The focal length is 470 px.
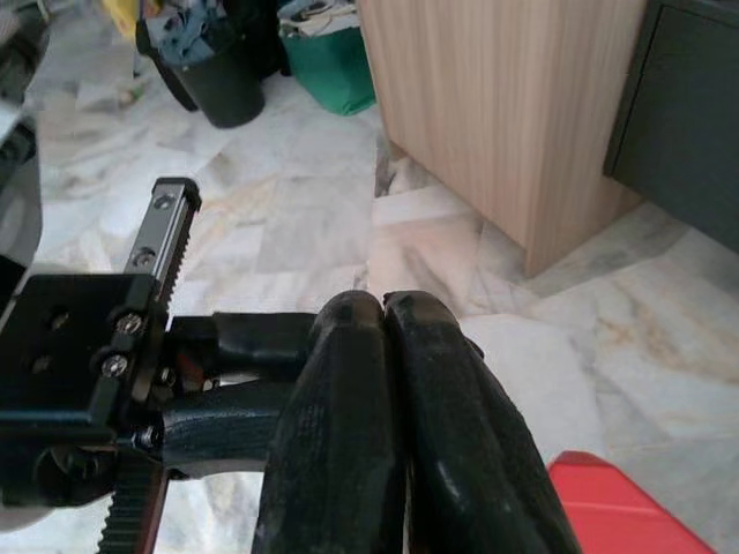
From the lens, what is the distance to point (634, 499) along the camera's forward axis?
400 mm

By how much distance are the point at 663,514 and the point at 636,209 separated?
2.766ft

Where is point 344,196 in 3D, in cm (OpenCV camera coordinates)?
(-6.3, -21.3, 131.1)

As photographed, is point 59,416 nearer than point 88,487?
Yes

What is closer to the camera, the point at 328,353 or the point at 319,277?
the point at 328,353

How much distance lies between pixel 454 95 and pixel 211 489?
2.956 ft

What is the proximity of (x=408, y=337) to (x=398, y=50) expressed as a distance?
39.74 inches

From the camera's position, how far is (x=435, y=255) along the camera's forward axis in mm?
1123

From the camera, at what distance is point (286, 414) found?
0.204 ft

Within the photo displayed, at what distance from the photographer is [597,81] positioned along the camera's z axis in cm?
71.0

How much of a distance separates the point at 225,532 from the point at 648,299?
94.5 centimetres

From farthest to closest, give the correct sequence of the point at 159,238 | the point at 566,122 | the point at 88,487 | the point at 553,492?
1. the point at 566,122
2. the point at 159,238
3. the point at 88,487
4. the point at 553,492

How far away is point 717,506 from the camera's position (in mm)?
740

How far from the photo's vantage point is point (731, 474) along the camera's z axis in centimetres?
75.9

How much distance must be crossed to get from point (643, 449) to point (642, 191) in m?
0.455

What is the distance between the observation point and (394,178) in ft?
4.288

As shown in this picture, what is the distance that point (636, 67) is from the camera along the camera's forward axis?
70.3cm

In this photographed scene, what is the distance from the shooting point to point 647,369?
871mm

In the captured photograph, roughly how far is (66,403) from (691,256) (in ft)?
3.784

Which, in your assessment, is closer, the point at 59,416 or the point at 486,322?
the point at 59,416

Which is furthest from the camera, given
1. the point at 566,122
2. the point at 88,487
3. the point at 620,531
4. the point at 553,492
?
the point at 566,122

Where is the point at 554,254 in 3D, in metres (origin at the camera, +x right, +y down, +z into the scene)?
(0.407, -0.040, 1.008)

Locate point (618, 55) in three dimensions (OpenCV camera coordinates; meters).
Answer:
(0.378, -0.327, 0.696)
